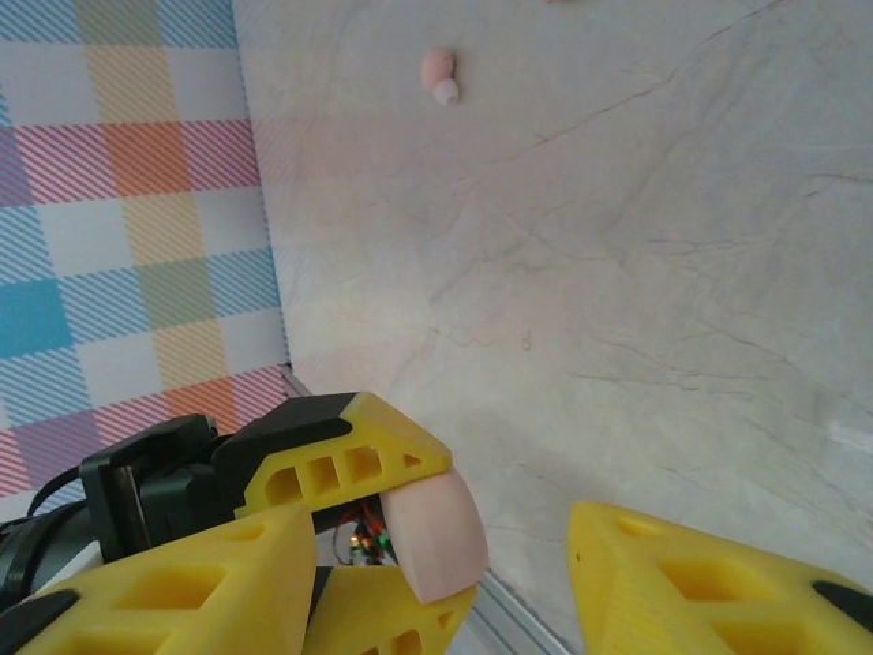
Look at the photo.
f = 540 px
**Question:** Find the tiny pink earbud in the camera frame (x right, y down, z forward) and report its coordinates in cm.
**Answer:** (0.5, -12.4, 25.7)

